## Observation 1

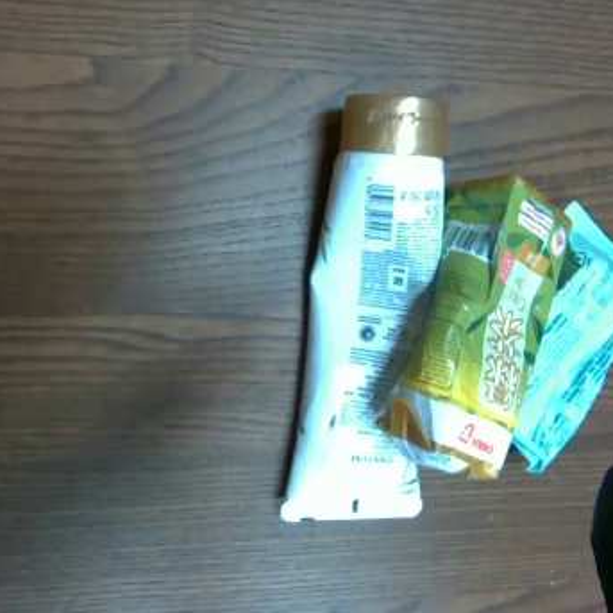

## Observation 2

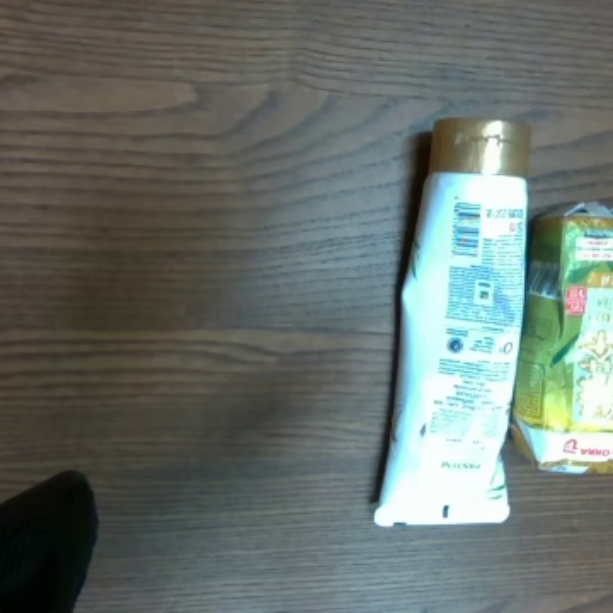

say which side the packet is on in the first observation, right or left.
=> right
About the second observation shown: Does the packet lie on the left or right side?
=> right
